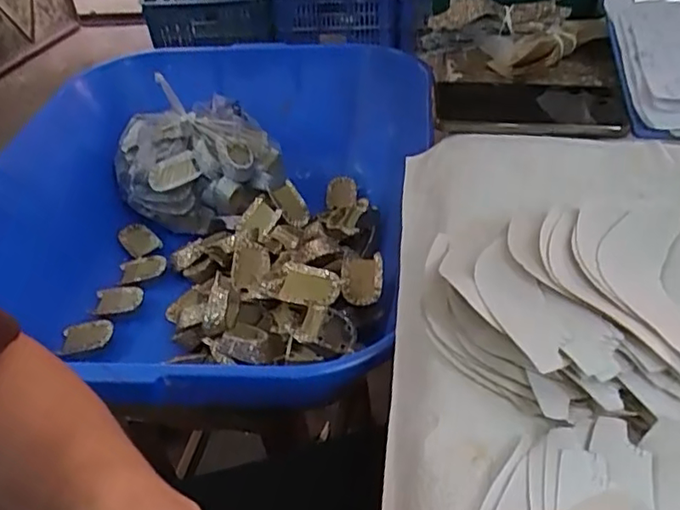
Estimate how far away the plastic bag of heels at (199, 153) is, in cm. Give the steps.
Edge pixels: (135, 114), (275, 188)
Real size ≈ 21.1 cm
Apparent size = sqrt((275 - 135)^2 + (188 - 114)^2) = 158 px
Focal length ≈ 610 px
Distance = focal length * real size / apparent size = 610 * 21.1 / 158 = 81.5 cm
